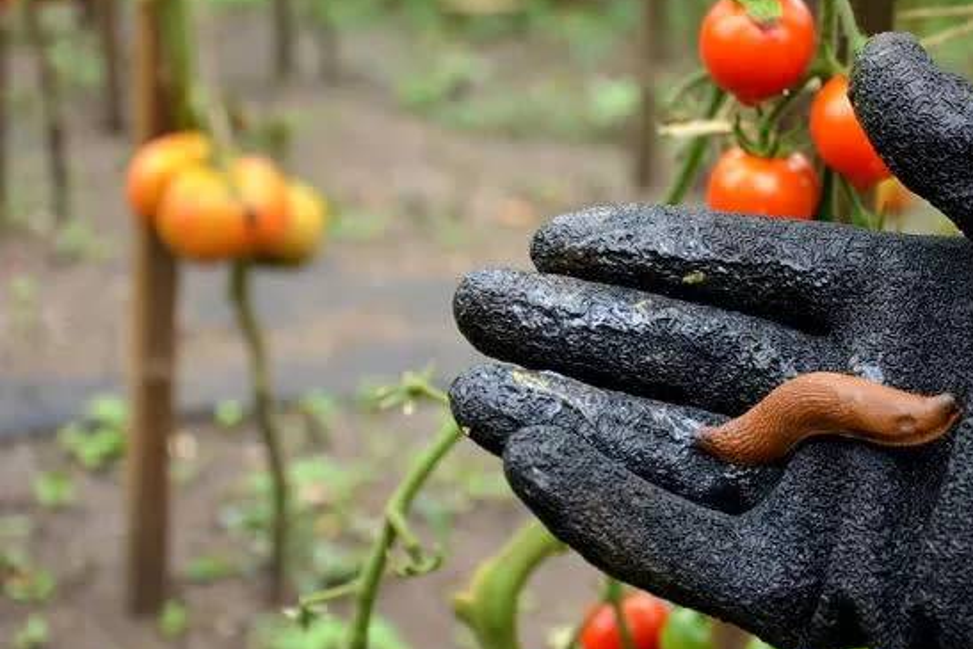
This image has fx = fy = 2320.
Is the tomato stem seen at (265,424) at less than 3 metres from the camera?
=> Yes.
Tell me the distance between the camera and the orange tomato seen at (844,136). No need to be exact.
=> The camera is 0.74 metres from the orange tomato seen at (844,136).
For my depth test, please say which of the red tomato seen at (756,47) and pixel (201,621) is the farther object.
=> Pixel (201,621) lies farther out.
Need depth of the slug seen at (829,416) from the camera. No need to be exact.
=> The depth is 0.71 metres.
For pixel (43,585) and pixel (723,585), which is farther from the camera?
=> The farther one is pixel (43,585).
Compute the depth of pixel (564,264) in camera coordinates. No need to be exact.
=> Approximately 0.74 metres.
